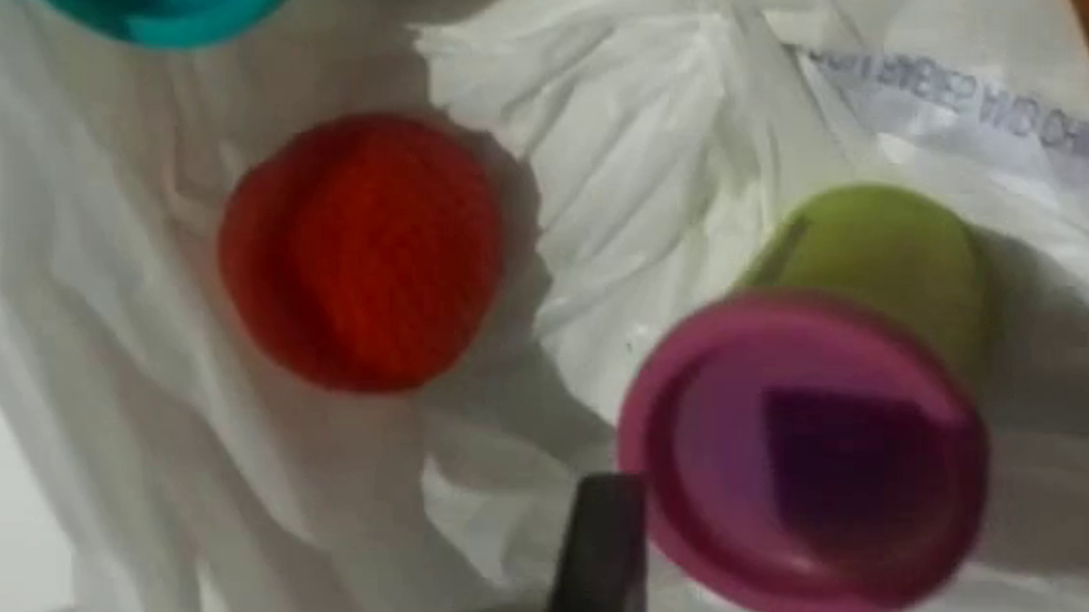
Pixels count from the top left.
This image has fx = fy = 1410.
If this photo were rotated 360 degrees, which side would the red strawberry toy be on, right or left?
Left.
Which side, left or right, should the arm veer to deliberately nudge the red strawberry toy?
Left.
If something struck the pink-lidded tub @ (808,457) on its left as seen in the photo, would the pink-lidded tub @ (808,457) move toward the middle or the edge of the frame?
The edge.
